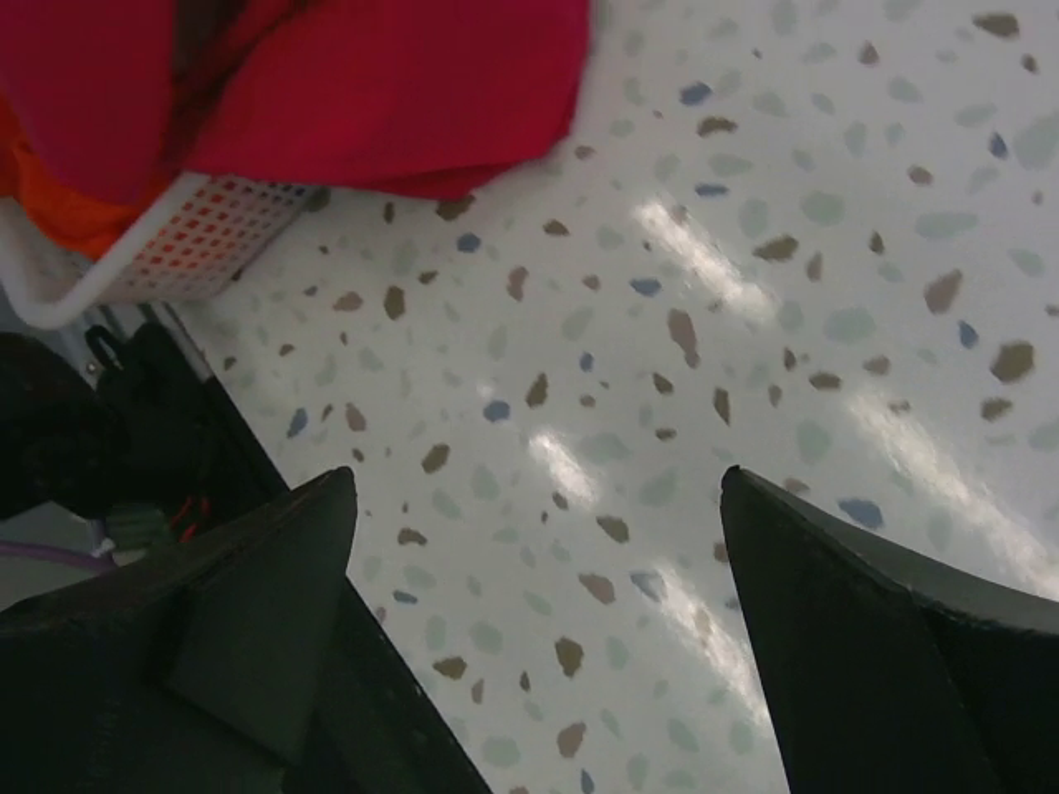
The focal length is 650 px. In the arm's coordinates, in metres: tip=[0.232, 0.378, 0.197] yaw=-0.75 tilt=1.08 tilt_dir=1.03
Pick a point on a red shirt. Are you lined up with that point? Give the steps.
Red shirt: pixel (364, 85)
Where the gripper would land if lowered vertically: (676, 501)
Error right in the picture ≈ -0.108 m
Error up in the picture ≈ 0.175 m
Picture right, in the arm's axes = (cos(yaw), sin(yaw)) = (cos(-0.75), sin(-0.75)) = (0.732, -0.682)
Picture up, in the arm's axes = (-sin(yaw), cos(yaw)) = (0.682, 0.732)
Move = error right * picture right + error up * picture up = -0.108 * (0.732, -0.682) + 0.175 * (0.682, 0.732) = (0.040, 0.202) m
New position = tip + move = (0.232, 0.378) + (0.040, 0.202) = (0.272, 0.580) m
Length of the move = sqrt(0.040^2 + 0.202^2) = 0.206 m
Lined up (within 0.02 m)? 0.206 >= 0.02, so no
